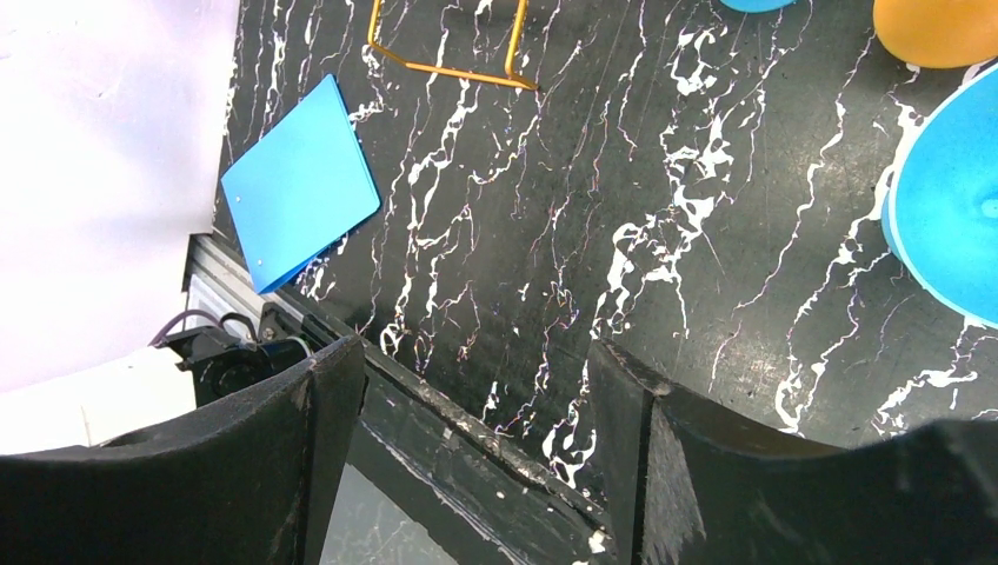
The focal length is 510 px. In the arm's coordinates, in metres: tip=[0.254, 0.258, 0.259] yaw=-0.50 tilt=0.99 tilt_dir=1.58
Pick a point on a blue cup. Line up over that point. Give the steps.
Blue cup: at (962, 144)
Spot straight below the gripper: (697, 296)
Error right in the picture ≈ 0.119 m
Error up in the picture ≈ 0.064 m
Picture right, in the arm's axes = (cos(yaw), sin(yaw)) = (cos(-0.50), sin(-0.50)) = (0.878, -0.479)
Picture up, in the arm's axes = (-sin(yaw), cos(yaw)) = (0.479, 0.878)
Move = error right * picture right + error up * picture up = 0.119 * (0.878, -0.479) + 0.064 * (0.479, 0.878) = (0.135, -0.001) m
New position = tip + move = (0.254, 0.258) + (0.135, -0.001) = (0.389, 0.257) m
Length of the move = sqrt(0.135^2 + (-0.001)^2) = 0.135 m
Already lined up (within 0.02 m)? 0.135 >= 0.02, so no
